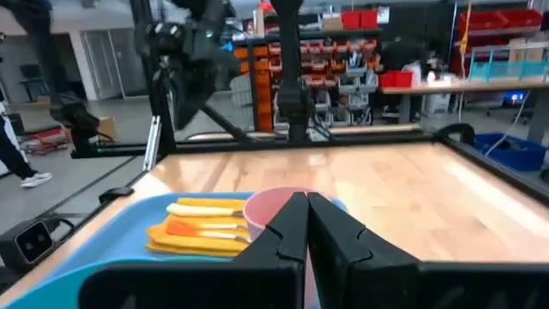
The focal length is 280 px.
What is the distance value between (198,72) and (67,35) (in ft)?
18.870

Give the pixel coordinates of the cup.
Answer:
[271, 210]

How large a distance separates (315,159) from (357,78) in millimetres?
1891

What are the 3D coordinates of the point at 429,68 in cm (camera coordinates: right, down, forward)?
(155.2, -85.9, 277.6)

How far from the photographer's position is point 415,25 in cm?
383.7

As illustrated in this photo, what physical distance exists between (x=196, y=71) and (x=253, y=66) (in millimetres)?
2412

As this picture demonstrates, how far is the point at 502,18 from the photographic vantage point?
333.7cm

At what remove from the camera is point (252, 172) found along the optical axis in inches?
24.55

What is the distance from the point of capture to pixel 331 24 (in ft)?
7.403

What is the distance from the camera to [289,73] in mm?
673

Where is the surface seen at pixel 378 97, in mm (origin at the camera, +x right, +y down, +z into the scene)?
(1001, -551, 2697)

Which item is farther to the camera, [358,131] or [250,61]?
[250,61]

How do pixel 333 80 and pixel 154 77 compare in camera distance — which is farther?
pixel 333 80

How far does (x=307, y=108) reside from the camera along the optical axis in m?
0.721

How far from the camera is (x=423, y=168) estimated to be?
58.5cm

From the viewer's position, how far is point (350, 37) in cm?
228.5

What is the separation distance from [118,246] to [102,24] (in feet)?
18.144
